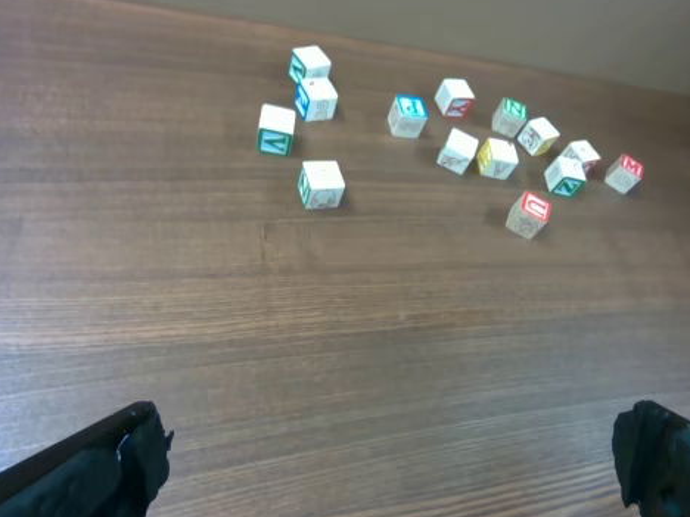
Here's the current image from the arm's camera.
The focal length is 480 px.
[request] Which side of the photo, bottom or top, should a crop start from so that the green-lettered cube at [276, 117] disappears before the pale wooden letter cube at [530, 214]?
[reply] Top
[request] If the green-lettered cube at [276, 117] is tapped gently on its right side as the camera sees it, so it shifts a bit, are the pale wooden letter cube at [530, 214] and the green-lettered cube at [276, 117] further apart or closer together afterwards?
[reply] Further apart
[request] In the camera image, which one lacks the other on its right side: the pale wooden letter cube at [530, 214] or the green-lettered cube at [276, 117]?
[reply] The pale wooden letter cube
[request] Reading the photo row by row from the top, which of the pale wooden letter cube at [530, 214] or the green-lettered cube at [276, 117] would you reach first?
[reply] The green-lettered cube
